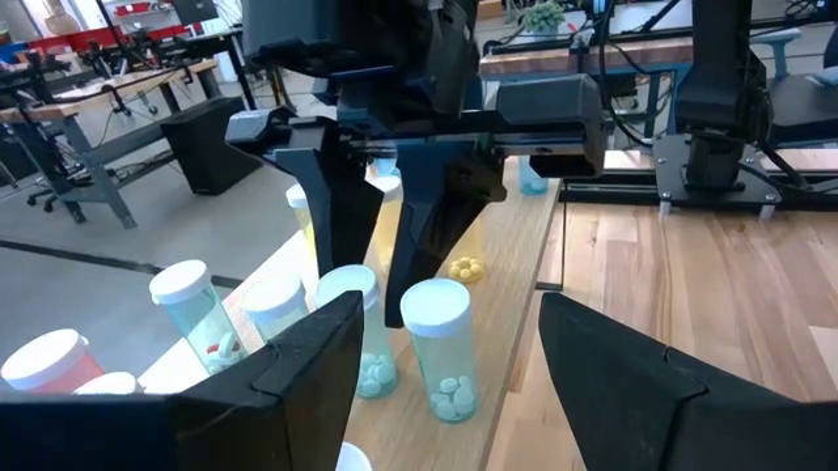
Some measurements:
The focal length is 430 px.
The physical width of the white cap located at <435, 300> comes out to 25 millimeters.
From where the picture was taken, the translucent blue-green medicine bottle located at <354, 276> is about 179 millimeters away.
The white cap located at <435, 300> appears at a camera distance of 158 millimeters.
